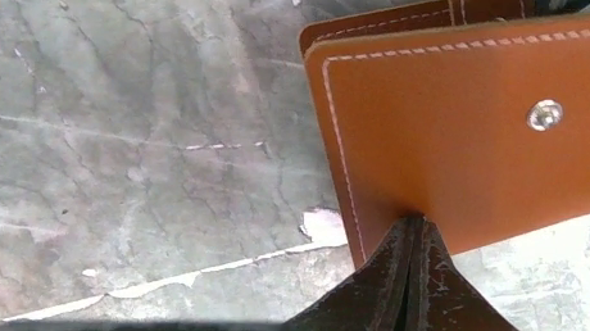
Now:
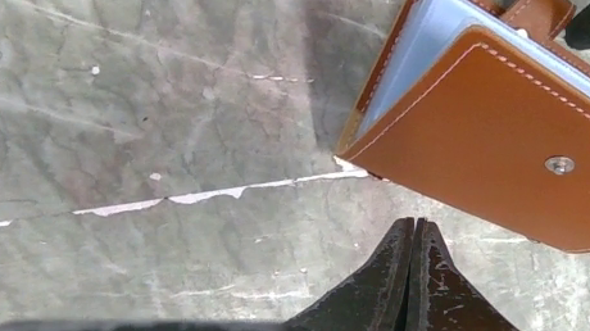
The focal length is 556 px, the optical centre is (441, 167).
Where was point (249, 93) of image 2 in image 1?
[184, 167]
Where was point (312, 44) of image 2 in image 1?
[254, 99]
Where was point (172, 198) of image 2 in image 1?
[113, 293]
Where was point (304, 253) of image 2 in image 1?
out of view
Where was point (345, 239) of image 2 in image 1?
hidden
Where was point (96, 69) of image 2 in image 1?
out of view
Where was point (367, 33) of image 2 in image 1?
hidden
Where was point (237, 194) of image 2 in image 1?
[190, 281]
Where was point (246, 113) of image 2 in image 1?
[185, 191]
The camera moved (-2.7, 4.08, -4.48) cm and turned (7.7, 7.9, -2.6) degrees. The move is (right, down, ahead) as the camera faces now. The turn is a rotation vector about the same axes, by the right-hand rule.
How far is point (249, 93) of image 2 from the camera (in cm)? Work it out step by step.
In image 1: (184, 167)
Lens distortion: small
Corrected for the turn = (184, 167) rotated by (-7.7, -7.9, 2.6) degrees = (80, 231)
Shift in x = 80 - 249 = -169 px
Pixels from centre = 80 - 441 = -361 px
Depth = (focal length * move right - pixels from centre * move ahead) / shift = (556 * (-2.7) - (-361) * (-4.48)) / (-169) = (-1501.2 - 1617.28) / (-169) = -3118.48 / (-169) = 18.5 cm
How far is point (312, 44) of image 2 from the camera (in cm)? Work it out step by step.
In image 1: (254, 99)
Lens distortion: small
Corrected for the turn = (254, 99) rotated by (-7.7, -7.9, 2.6) degrees = (168, 162)
Shift in x = 168 - 312 = -144 px
Pixels from centre = 168 - 441 = -273 px
Depth = (focal length * move right - pixels from centre * move ahead) / shift = (556 * (-2.7) - (-273) * (-4.48)) / (-144) = (-1501.2 - 1223.04) / (-144) = -2724.24 / (-144) = 18.9 cm
